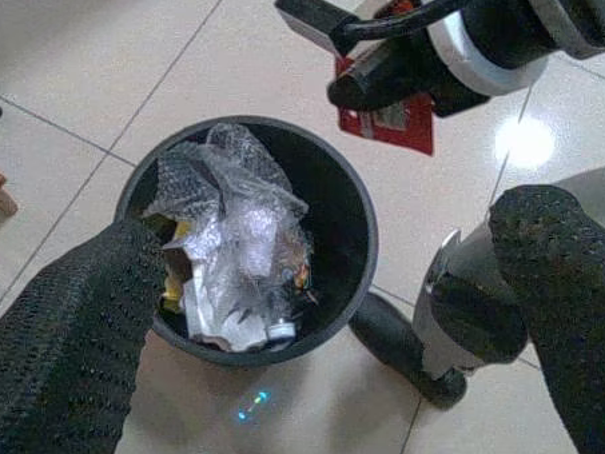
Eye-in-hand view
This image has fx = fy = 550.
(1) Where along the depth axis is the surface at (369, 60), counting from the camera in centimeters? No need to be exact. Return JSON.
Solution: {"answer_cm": 22}
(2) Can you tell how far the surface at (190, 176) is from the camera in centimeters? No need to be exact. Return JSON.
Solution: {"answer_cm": 55}
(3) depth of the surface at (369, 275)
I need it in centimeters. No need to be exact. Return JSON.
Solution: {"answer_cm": 53}
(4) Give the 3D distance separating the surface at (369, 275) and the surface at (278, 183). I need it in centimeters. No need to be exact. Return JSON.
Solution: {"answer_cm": 15}
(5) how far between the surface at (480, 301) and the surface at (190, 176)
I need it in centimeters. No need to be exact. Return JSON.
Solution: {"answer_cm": 30}
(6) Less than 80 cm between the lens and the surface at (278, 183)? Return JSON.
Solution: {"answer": true}
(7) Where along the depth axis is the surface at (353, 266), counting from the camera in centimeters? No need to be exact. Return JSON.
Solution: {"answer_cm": 57}
